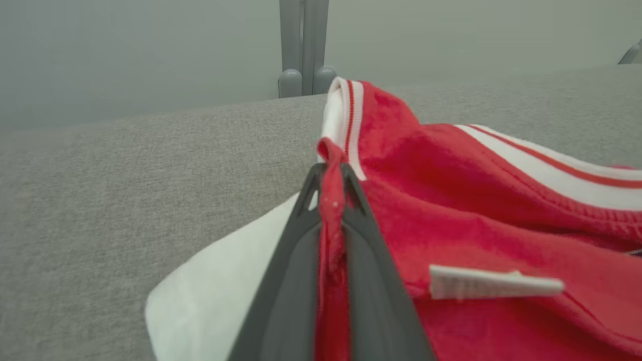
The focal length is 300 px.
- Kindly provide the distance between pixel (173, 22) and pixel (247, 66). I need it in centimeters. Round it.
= 12
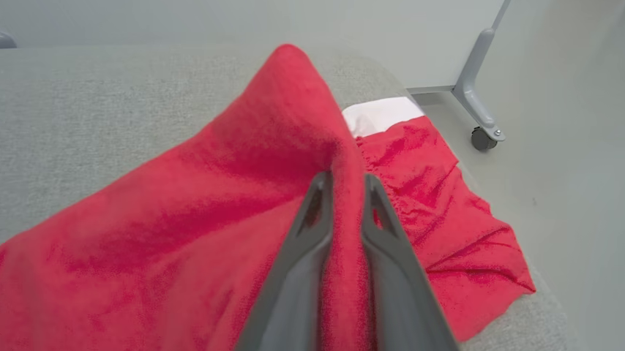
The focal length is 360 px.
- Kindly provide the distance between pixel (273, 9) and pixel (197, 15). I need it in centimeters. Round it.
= 13
